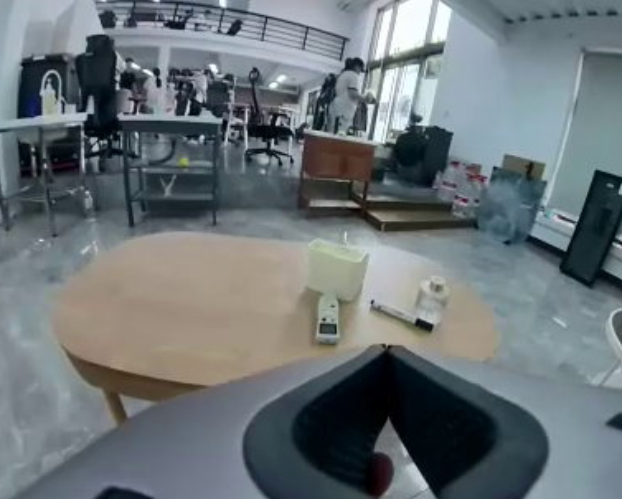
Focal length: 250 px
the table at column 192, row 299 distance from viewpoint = 1.7 ft
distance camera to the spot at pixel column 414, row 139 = 9.6 ft
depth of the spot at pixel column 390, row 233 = 7.2 ft
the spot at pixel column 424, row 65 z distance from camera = 13.1 ft
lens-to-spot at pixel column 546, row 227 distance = 6.8 ft
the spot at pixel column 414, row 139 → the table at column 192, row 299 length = 10.8 ft
